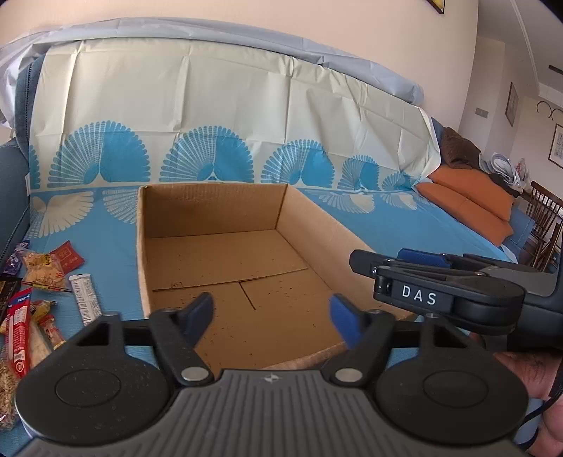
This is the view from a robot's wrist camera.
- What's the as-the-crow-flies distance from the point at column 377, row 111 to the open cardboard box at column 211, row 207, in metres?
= 0.841
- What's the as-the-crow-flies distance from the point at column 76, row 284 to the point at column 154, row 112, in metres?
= 0.447
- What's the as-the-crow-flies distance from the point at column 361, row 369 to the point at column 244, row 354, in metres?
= 0.262
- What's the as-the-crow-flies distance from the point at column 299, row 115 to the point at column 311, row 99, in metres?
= 0.078
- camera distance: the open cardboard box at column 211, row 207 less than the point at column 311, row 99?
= yes
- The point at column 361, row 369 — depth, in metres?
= 0.061
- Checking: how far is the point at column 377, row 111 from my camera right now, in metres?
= 0.919
